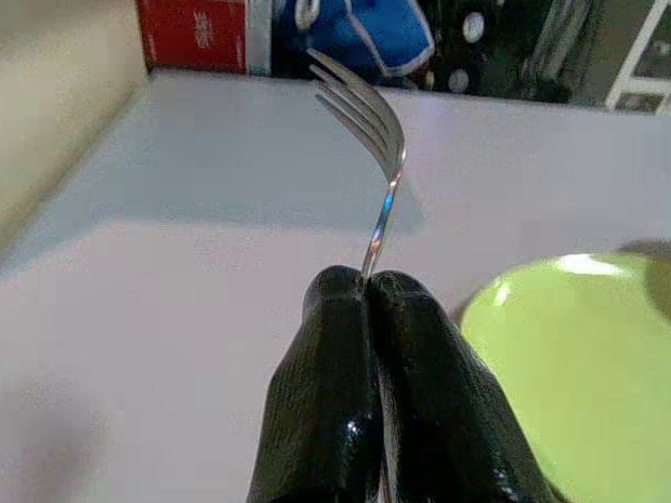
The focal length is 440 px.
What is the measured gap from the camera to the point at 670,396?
230mm

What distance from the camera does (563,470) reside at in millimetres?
184

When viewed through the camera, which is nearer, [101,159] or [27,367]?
[27,367]

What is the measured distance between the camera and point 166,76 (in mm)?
579

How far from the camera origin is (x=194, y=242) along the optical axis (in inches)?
11.85

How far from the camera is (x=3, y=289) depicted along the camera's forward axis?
24.9cm

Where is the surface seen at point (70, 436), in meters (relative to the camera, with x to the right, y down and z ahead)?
(-0.111, 0.078, 0.184)

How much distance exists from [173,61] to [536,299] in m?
0.60

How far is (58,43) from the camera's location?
1.317 feet

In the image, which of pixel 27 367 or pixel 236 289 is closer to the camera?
pixel 27 367

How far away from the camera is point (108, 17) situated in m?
0.51

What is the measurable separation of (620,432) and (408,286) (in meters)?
0.19

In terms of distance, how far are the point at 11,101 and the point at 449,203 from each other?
0.36 metres

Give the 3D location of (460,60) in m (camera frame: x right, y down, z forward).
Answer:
(0.264, -0.405, 0.926)

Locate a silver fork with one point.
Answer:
(381, 157)

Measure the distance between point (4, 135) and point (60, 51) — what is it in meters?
0.12

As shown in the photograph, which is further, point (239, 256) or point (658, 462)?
point (239, 256)

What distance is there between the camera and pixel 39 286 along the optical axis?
0.832 ft
